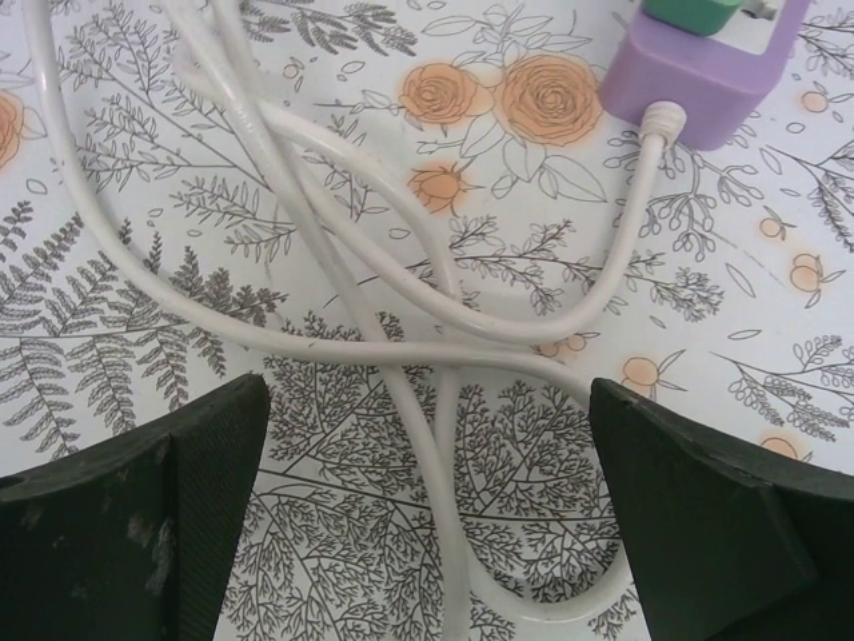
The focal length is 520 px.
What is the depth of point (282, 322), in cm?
17.6
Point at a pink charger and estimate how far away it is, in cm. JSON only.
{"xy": [722, 74], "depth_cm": 16.1}
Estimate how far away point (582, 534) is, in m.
0.157
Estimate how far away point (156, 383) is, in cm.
17.2
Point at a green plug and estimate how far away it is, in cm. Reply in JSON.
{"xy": [698, 20], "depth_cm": 15.8}
